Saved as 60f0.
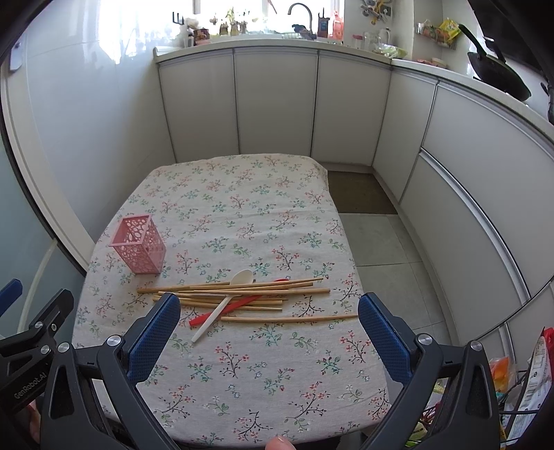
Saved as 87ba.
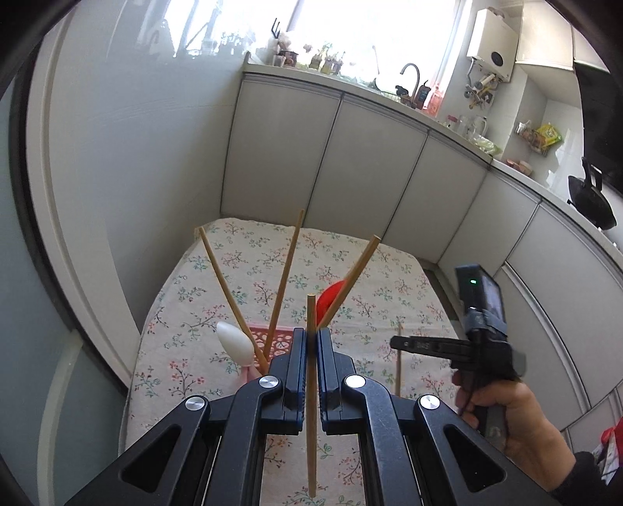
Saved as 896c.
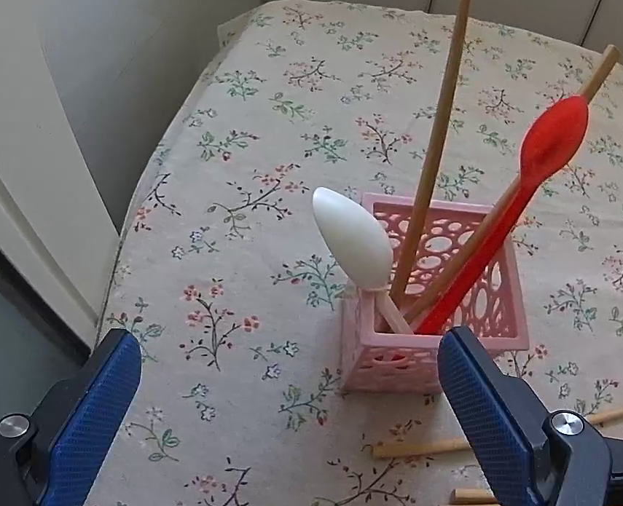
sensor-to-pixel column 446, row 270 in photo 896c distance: 9.0 inches
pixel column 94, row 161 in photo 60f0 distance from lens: 19.6 inches
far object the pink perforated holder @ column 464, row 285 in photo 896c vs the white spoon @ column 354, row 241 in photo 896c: the pink perforated holder
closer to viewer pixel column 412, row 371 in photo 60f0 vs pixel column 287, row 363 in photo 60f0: pixel column 412, row 371 in photo 60f0
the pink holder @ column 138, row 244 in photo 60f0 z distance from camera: 12.3 inches
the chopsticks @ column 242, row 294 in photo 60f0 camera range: 13.8 inches
